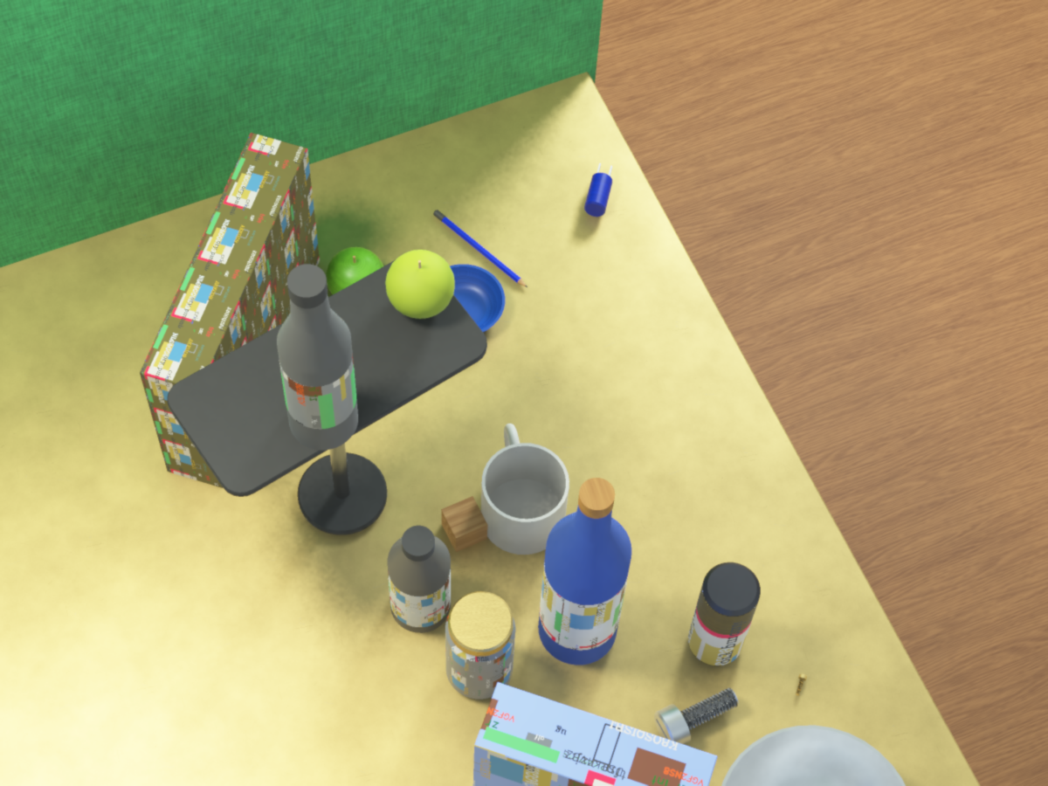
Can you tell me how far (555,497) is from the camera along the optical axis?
2019 millimetres

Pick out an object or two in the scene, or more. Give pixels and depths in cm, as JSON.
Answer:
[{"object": "box", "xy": [233, 282], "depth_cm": 188.9}, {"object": "bottle", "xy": [584, 578], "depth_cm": 176.9}]

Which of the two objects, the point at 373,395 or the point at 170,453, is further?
the point at 170,453

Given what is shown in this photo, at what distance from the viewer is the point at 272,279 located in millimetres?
1977

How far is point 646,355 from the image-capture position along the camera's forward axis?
6.900ft

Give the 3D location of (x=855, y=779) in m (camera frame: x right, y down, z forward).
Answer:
(0.305, 0.356, 1.875)

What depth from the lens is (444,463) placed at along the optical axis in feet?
6.684

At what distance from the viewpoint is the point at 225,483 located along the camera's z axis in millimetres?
1735

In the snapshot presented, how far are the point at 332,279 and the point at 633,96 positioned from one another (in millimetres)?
1433

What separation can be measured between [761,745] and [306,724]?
1.384ft

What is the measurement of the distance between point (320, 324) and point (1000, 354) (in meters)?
1.841

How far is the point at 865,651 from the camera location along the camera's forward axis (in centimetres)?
195.6

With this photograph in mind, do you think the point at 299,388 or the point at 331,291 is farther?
the point at 331,291

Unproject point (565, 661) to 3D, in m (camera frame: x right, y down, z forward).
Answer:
(0.039, 0.255, 1.938)

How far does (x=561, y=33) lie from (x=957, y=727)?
1.263 m

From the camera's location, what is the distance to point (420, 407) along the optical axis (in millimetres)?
2066

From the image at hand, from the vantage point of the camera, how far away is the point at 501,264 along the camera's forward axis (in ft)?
7.026

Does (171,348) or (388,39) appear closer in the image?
(171,348)
